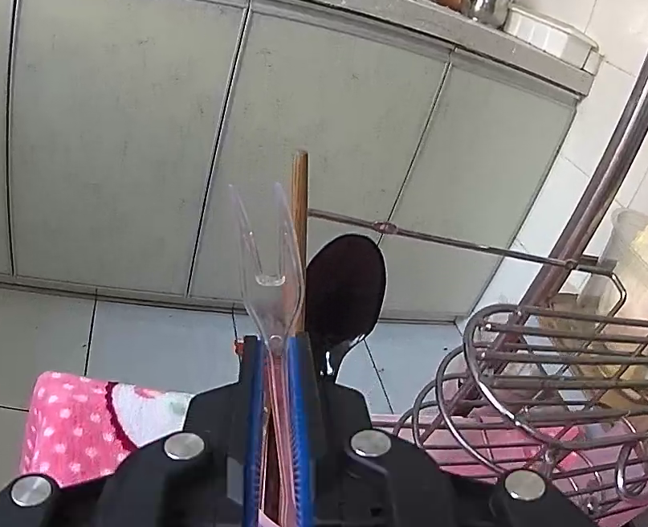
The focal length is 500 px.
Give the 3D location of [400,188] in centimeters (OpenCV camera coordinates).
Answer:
(16.2, -15.7, 103.0)

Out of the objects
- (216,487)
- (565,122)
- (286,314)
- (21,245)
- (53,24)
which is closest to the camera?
(216,487)

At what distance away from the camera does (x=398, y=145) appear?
0.961 meters

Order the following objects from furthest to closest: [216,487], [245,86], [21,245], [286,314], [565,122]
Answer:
[565,122] → [21,245] → [245,86] → [286,314] → [216,487]

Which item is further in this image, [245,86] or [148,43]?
[245,86]

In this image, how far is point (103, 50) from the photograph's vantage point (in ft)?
2.297

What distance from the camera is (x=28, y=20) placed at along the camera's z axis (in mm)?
627

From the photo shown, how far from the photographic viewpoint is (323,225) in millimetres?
1038

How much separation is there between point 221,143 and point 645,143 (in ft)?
2.788

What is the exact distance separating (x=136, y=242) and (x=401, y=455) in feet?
3.169

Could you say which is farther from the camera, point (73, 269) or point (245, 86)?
point (73, 269)

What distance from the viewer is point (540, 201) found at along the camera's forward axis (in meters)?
1.134

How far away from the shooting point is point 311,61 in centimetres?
81.1

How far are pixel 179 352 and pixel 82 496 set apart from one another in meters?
1.005

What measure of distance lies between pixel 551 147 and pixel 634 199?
263 mm

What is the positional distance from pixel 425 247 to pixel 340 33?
1.820 ft

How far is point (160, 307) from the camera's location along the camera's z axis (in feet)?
3.627

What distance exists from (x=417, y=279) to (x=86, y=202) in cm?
78.8

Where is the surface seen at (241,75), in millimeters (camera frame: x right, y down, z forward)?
(-139, -320, 795)

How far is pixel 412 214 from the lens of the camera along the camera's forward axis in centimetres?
108.0

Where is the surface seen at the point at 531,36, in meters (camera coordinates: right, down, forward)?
(0.506, -0.522, 1.009)

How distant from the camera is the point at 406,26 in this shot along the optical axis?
0.799 metres
